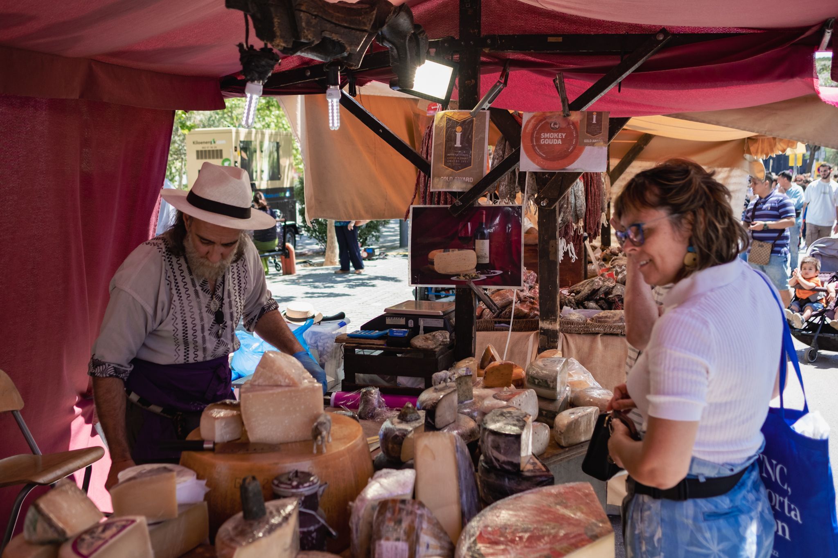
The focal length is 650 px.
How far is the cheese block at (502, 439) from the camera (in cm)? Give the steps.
Opposite edges: (510, 406), (510, 472)
Real size ≈ 19.0 cm
Apparent size = 472 − 406 = 66 px
Depth = focal length × real size / apparent size = 650 × 19.0 / 66 = 187.1 cm
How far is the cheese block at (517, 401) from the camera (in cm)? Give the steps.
Opposite edges: (492, 394), (536, 419)
Real size ≈ 19.0 cm
Apparent size = √((536 − 492)² + (419 − 394)²) = 51 px
Depth = focal length × real size / apparent size = 650 × 19.0 / 51 = 242.2 cm
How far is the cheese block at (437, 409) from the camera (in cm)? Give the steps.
Opposite edges: (440, 384), (440, 429)
Real size ≈ 15.7 cm
Apparent size = 429 − 384 = 45 px
Depth = focal length × real size / apparent size = 650 × 15.7 / 45 = 226.8 cm
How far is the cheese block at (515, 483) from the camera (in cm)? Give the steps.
Opposite edges: (480, 495), (551, 472)
Real size ≈ 21.7 cm
Apparent size = √((551 − 480)² + (495 − 472)²) = 75 px
Depth = focal length × real size / apparent size = 650 × 21.7 / 75 = 188.1 cm
